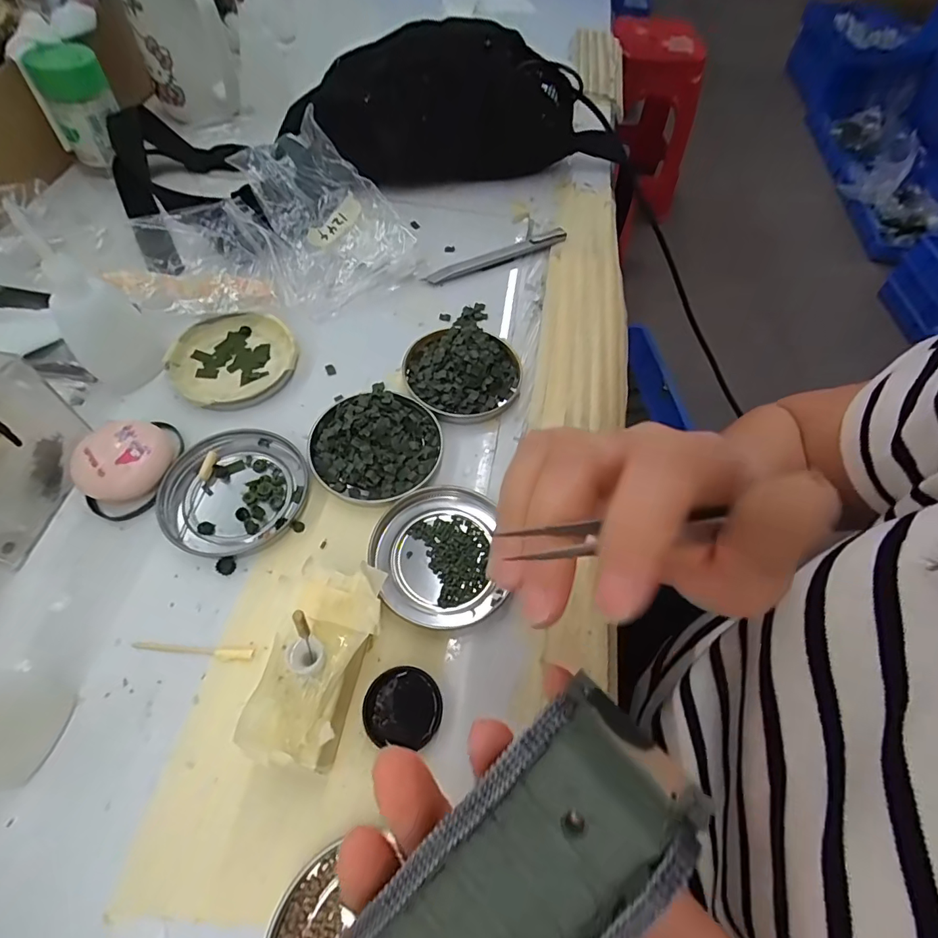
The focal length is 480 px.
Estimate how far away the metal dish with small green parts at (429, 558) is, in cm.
26.3
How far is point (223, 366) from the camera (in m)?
0.320
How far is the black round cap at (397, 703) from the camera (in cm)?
22.8
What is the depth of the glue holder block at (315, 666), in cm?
22.0
